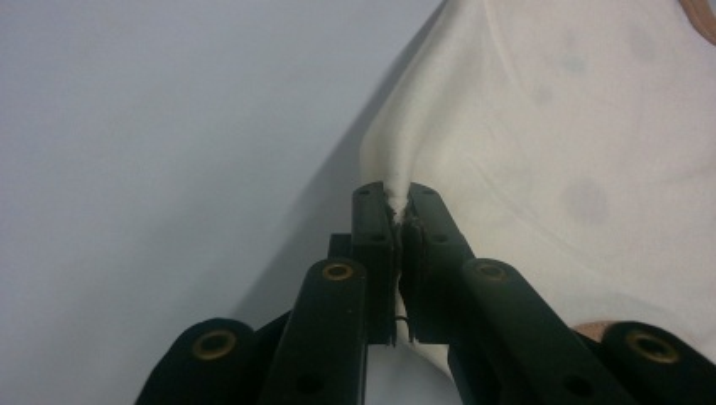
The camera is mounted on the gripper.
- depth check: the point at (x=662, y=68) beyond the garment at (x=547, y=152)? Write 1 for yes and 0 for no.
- 1
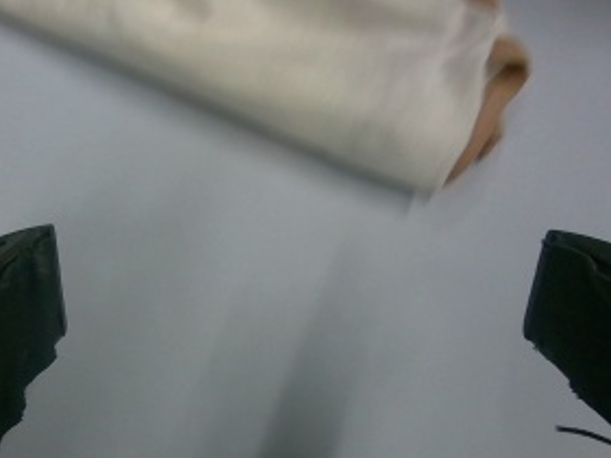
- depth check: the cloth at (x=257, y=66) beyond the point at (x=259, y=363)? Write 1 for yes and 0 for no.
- 1
